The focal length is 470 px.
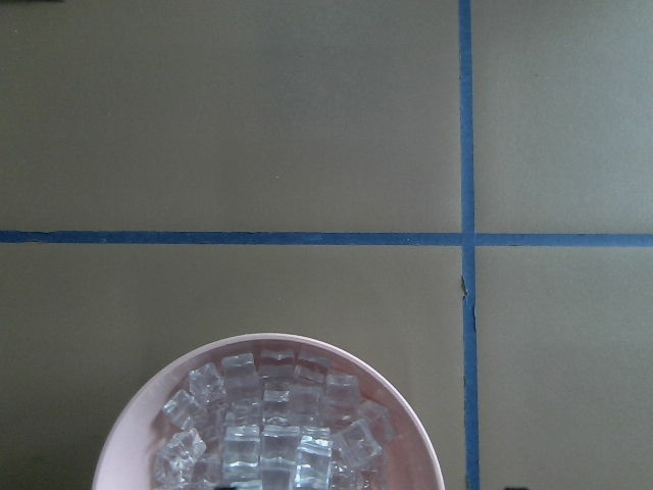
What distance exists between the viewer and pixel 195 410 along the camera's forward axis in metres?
0.316

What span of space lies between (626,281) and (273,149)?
11.76 inches

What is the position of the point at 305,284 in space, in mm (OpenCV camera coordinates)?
(-18, 32, 373)

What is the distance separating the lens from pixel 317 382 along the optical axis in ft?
1.046

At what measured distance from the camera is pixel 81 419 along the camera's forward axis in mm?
366

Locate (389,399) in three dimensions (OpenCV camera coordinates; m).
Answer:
(0.039, 0.098, 0.297)

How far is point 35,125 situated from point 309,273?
10.09 inches

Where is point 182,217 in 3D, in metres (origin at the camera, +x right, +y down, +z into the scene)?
(-0.117, -0.020, 0.378)

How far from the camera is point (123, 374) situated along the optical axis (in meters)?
0.368

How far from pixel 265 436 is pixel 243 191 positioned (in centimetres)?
18.5

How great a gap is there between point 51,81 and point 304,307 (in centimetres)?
28.1

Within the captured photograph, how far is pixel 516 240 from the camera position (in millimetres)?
374

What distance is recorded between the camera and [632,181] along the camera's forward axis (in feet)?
1.236

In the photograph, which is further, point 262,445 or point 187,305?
point 187,305

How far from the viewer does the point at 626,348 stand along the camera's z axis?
0.367 m

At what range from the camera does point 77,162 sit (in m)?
0.383

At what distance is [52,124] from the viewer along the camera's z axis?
386 mm

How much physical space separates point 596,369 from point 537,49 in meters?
0.260

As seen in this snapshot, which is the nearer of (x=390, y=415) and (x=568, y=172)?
(x=390, y=415)

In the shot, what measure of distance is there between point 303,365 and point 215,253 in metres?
0.118

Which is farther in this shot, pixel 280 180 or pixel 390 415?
pixel 280 180
